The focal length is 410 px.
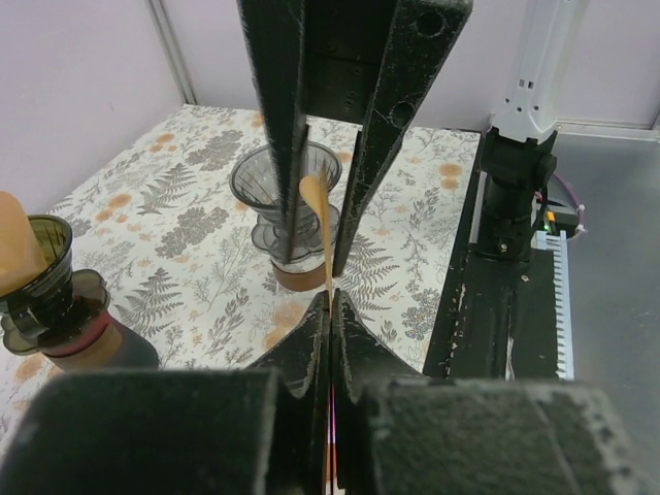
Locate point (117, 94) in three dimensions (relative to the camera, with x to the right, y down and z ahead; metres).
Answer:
(-0.457, -0.322, 0.835)

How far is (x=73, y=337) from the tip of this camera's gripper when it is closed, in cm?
32.3

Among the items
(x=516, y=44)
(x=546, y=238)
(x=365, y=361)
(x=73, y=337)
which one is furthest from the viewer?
(x=516, y=44)

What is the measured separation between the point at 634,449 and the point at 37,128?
0.949m

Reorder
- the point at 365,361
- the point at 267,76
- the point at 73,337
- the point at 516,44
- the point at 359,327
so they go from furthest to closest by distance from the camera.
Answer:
the point at 516,44 > the point at 73,337 > the point at 267,76 > the point at 359,327 > the point at 365,361

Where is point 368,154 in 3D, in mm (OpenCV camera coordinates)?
(12, -36, 154)

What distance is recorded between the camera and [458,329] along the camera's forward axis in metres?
0.481

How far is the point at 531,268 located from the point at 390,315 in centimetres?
20.0

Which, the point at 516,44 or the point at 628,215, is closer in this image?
the point at 628,215

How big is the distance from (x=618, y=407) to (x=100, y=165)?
3.069 feet

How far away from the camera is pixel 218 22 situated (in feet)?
2.850

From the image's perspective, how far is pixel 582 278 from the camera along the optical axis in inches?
20.20

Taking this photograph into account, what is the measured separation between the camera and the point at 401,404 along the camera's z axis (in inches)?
1.26

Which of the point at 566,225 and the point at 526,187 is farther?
the point at 566,225

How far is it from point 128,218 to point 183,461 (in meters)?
0.752

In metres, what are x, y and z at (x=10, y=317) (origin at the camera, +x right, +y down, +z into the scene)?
(-0.245, 0.052, 0.301)

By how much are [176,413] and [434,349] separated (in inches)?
18.37

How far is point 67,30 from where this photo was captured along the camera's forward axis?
2.350ft

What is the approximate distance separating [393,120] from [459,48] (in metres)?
0.711

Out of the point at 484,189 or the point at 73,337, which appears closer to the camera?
the point at 73,337

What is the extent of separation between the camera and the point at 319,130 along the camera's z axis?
84.1cm

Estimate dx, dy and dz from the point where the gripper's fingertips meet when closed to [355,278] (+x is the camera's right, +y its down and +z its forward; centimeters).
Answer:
(2.8, 2.2, 40.3)

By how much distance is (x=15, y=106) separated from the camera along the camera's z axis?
0.660 meters

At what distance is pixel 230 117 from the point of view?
920 mm

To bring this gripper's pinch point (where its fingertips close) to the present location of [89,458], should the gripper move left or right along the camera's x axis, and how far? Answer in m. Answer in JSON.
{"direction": "left", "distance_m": 0.016}

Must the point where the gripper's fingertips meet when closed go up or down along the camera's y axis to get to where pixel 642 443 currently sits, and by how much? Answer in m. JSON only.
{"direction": "down", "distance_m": 0.163}

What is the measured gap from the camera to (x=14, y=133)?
0.666 m
